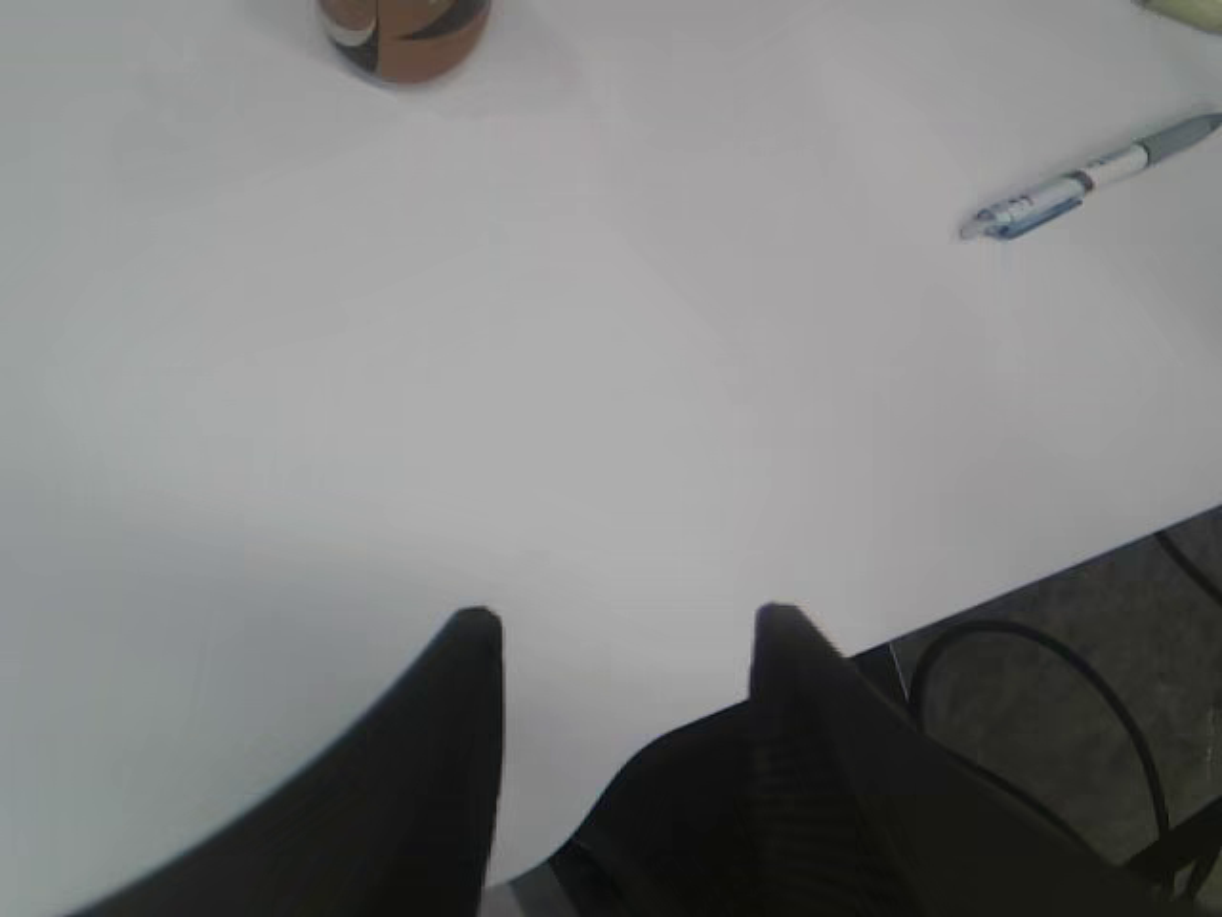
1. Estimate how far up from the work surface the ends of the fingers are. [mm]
202 millimeters
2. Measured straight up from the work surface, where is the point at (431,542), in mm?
0 millimeters
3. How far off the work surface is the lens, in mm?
321 millimeters
